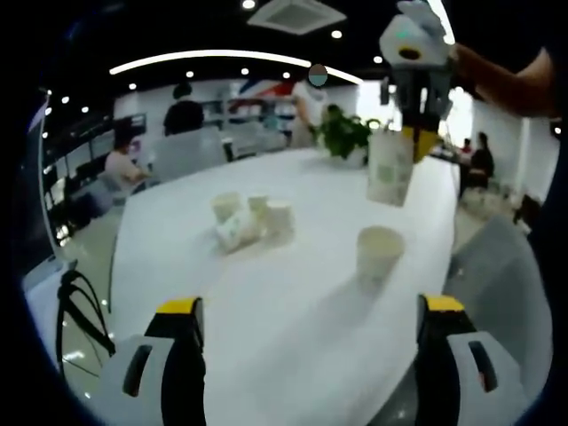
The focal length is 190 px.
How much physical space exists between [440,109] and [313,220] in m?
0.379

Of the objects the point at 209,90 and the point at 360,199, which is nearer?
the point at 360,199

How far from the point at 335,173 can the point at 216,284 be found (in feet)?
2.339

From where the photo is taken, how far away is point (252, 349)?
7.67 inches

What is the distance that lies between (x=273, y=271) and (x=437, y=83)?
376 millimetres

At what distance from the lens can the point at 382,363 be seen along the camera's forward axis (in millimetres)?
169

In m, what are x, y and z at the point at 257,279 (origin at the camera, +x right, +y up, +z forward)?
(-0.078, -0.105, 0.307)

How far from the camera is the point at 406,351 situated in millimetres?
178

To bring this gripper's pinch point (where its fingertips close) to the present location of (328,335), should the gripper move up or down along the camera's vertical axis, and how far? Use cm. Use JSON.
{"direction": "down", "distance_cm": 10.6}

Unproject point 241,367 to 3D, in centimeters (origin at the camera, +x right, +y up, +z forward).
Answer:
(-7.6, -18.4, 16.9)

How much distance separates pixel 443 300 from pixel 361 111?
5.939 metres

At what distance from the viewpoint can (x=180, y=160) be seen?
2.975 ft

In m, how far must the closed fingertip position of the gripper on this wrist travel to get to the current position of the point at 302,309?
0.155

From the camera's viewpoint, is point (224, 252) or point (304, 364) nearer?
point (304, 364)

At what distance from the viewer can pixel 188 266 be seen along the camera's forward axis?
1.054 ft

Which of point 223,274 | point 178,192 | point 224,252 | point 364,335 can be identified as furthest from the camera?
point 178,192

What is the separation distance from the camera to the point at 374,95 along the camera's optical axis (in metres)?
4.349

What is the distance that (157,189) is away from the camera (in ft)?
2.502

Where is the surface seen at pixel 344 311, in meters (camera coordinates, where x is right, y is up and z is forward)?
(0.061, -0.136, 0.250)

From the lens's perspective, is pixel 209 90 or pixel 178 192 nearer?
pixel 178 192

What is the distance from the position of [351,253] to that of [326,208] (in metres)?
0.203

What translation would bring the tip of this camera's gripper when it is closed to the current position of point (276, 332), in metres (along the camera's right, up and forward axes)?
(-0.034, -0.103, 0.096)

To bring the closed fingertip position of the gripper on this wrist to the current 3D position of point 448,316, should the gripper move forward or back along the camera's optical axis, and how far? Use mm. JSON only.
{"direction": "back", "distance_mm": 60}

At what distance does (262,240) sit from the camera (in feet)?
1.334

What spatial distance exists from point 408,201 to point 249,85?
18.425ft

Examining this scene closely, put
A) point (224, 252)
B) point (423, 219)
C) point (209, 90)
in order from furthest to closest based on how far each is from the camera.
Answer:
point (209, 90) → point (423, 219) → point (224, 252)

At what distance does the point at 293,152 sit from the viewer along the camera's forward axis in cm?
137.8
